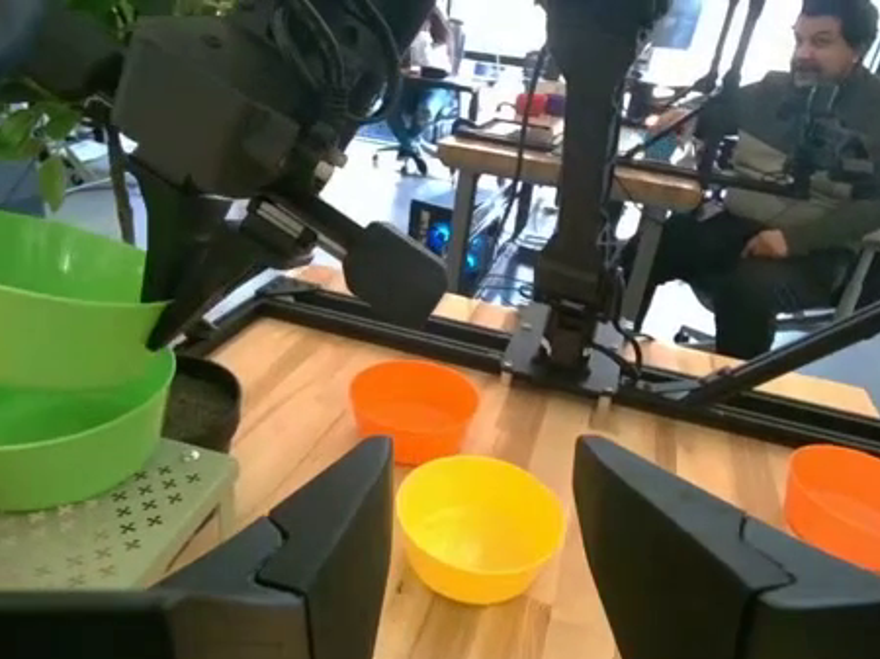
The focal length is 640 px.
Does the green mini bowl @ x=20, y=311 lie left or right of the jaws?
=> left
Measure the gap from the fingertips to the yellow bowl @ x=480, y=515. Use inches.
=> 15.9 inches
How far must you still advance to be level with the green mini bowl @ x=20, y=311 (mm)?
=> 125 millimetres
